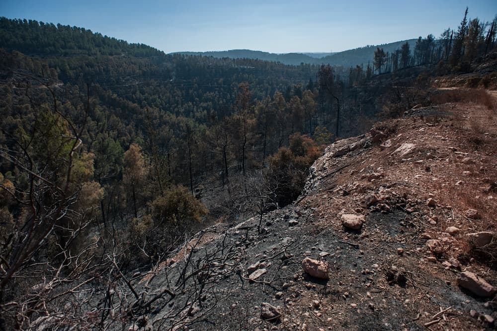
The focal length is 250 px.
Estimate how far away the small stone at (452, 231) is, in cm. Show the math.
Edge pixels: (446, 228), (459, 232)
Real size ≈ 24.3 cm
Size in pixels = √((459 - 446)² + (232 - 228)²) = 14 px
Distance from the camera = focal length × real size / size in pixels = 250 × 24.3 / 14 = 433.9 cm
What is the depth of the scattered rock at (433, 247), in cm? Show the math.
Edge pixels: (426, 245), (442, 245)
Real size ≈ 28.8 cm
Size in pixels = 442 - 426 = 16 px
Distance from the camera = focal length × real size / size in pixels = 250 × 28.8 / 16 = 450.0 cm
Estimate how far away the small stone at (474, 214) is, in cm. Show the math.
Edge pixels: (465, 213), (481, 215)
Real size ≈ 29.2 cm
Size in pixels = √((481 - 465)² + (215 - 213)²) = 16 px
Distance from the camera = focal length × real size / size in pixels = 250 × 29.2 / 16 = 456.2 cm
